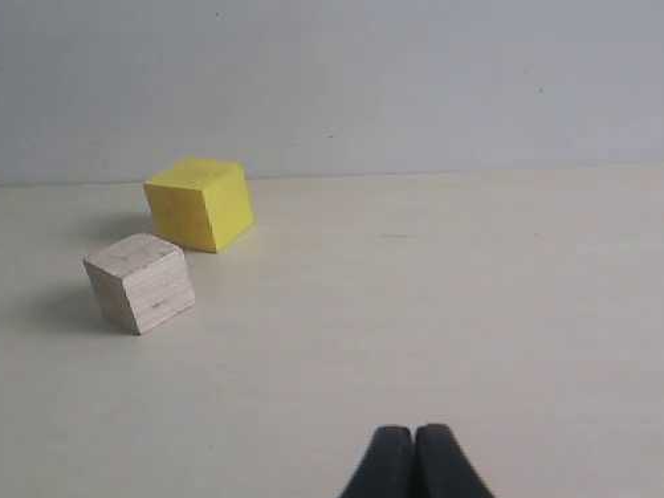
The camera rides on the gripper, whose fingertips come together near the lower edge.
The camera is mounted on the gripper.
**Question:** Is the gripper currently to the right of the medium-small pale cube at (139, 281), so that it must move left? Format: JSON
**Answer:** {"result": true}

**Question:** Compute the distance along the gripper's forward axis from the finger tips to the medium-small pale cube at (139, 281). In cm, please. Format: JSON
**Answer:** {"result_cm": 33.3}

